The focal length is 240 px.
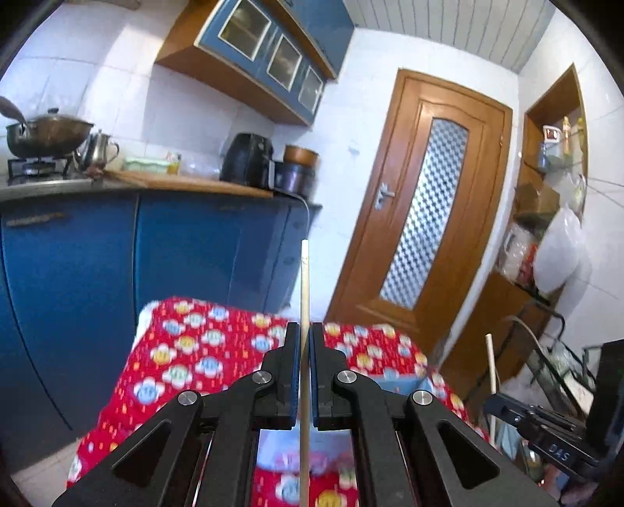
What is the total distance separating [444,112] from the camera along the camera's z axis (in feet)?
3.785

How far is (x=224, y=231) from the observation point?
0.844 metres

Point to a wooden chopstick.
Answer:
(304, 289)

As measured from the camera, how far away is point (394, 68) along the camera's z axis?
1190mm

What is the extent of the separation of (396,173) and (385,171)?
2.74 inches

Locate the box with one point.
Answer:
(397, 378)

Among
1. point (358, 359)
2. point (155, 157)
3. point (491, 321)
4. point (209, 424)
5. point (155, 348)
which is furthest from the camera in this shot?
point (491, 321)

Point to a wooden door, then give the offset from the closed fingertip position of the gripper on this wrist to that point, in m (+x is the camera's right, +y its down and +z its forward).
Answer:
(425, 218), offset (0.745, -0.339, 1.238)

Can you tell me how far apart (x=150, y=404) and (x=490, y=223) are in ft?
5.669

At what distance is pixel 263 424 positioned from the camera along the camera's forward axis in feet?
0.219

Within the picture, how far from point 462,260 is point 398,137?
892 millimetres

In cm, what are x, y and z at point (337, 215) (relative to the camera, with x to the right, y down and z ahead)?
(20.1, -34.1, 157.1)

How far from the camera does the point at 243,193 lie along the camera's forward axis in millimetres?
809

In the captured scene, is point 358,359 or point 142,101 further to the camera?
point 142,101

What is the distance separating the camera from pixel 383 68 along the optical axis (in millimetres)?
1217

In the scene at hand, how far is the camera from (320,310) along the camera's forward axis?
174.5 centimetres

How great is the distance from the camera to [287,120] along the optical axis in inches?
56.65

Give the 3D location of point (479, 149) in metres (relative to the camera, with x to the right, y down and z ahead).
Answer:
(1.116, -0.760, 1.119)

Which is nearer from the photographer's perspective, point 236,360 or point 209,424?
point 209,424

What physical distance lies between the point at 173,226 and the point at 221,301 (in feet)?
1.519
